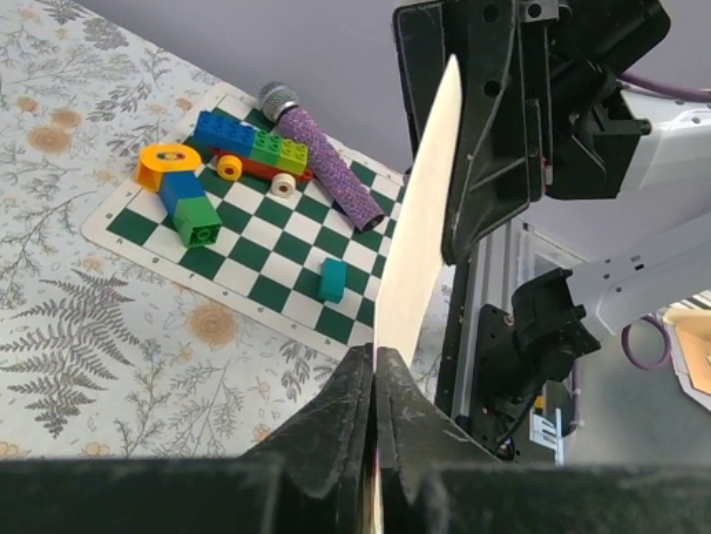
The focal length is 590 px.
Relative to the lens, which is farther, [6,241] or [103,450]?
[6,241]

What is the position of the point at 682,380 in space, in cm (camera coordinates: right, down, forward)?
(45.9, 15.9, 80.0)

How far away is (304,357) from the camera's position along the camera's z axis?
578 millimetres

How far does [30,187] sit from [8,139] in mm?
66

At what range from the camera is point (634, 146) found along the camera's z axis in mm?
378

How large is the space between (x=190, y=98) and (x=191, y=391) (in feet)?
1.335

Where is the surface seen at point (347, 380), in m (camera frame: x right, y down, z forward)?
(-0.001, 0.022, 0.115)

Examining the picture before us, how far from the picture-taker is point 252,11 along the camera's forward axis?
2.520 ft

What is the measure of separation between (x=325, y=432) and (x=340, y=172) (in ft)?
2.152

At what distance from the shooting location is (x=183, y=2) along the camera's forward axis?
2.554ft

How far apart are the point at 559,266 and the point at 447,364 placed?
30.4 centimetres

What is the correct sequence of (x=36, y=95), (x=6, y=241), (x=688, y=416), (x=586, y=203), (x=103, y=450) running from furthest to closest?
1. (x=586, y=203)
2. (x=688, y=416)
3. (x=36, y=95)
4. (x=6, y=241)
5. (x=103, y=450)

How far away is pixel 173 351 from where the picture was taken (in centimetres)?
52.6

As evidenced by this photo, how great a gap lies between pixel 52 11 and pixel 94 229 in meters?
0.357

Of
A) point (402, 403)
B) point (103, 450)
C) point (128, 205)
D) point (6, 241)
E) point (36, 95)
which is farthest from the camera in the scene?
point (36, 95)

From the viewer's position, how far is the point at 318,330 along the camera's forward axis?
0.603 metres

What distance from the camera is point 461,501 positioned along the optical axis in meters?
0.032

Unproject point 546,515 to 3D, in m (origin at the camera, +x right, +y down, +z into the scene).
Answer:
(0.010, 0.013, 0.031)

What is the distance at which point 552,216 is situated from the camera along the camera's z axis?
87.6 cm

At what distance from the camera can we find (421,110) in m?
0.277

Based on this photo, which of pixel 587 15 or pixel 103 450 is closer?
pixel 587 15

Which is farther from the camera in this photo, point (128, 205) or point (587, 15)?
point (128, 205)

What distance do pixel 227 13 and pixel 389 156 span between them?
0.934 ft
